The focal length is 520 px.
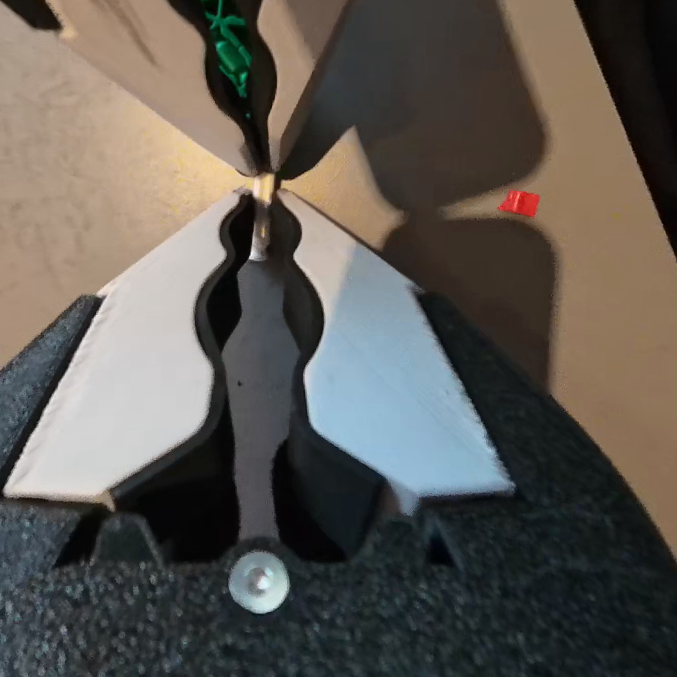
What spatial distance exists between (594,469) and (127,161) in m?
0.138

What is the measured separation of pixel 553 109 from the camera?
144 millimetres

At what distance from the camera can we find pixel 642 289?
0.157 meters

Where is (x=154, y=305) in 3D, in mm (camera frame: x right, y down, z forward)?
(-34, -6, 89)

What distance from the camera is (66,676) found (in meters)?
0.048

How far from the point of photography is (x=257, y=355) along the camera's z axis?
160mm

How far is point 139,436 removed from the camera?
0.229ft

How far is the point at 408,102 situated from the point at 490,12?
0.106 ft

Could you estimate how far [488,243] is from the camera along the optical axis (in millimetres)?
153

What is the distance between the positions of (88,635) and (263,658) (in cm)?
1.6

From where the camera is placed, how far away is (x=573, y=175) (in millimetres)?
148

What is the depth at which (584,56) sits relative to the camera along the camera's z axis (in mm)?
140

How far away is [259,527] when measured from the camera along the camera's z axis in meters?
0.174

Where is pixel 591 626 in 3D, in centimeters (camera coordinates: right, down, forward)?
(2.4, 2.7, 6.1)

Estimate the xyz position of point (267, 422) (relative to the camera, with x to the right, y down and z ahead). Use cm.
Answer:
(-2.3, 2.4, 16.5)
